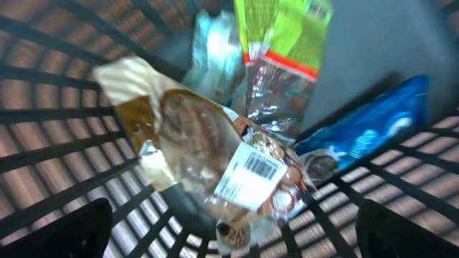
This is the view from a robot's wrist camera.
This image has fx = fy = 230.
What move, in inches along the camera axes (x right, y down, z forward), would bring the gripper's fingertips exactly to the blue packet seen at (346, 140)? (4.6, -0.9, 5.4)
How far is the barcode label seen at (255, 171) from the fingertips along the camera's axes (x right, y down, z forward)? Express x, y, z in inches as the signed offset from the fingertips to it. (0.8, 0.0, 3.7)
